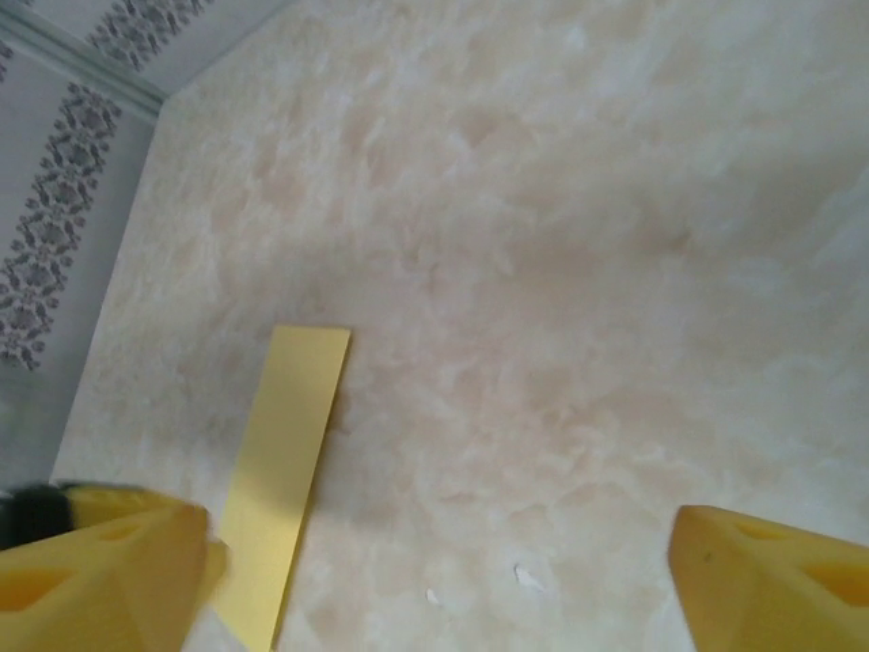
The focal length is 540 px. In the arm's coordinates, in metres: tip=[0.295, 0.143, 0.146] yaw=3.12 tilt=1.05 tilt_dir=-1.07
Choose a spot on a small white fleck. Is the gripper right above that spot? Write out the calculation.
Small white fleck: pixel (526, 580)
Going straight down, the gripper lands at: (685, 543)
Gap right in the image ≈ -0.067 m
Gap up in the image ≈ -0.013 m
Image right, in the arm's axes = (cos(yaw), sin(yaw)) = (cos(3.12), sin(3.12)) = (-1.000, 0.022)
Image up, in the arm's axes = (-sin(yaw), cos(yaw)) = (-0.022, -1.000)
Move = gap right · image right + gap up · image up = -0.067 · (-1.000, 0.022) + (-0.013) · (-0.022, -1.000) = (0.067, 0.012) m
Goal = tip + move = (0.295, 0.143) + (0.067, 0.012) = (0.362, 0.155) m
Length of the move = √(0.067² + 0.012²) = 0.068 m
Lined up (within 0.02 m)? 0.068 ≥ 0.02, so no
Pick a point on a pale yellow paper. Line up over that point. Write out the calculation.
Pale yellow paper: pixel (264, 515)
Going straight down, the gripper lands at: (685, 543)
Gap right in the image ≈ -0.262 m
Gap up in the image ≈ 0.022 m
Image right, in the arm's axes = (cos(yaw), sin(yaw)) = (cos(3.12), sin(3.12)) = (-1.000, 0.022)
Image up, in the arm's axes = (-sin(yaw), cos(yaw)) = (-0.022, -1.000)
Move = gap right · image right + gap up · image up = -0.262 · (-1.000, 0.022) + 0.022 · (-0.022, -1.000) = (0.262, -0.028) m
Goal = tip + move = (0.295, 0.143) + (0.262, -0.028) = (0.557, 0.115) m
Length of the move = √(0.262² + (-0.028)²) = 0.263 m
Lined up before the move (within 0.02 m)? 0.263 ≥ 0.02, so no
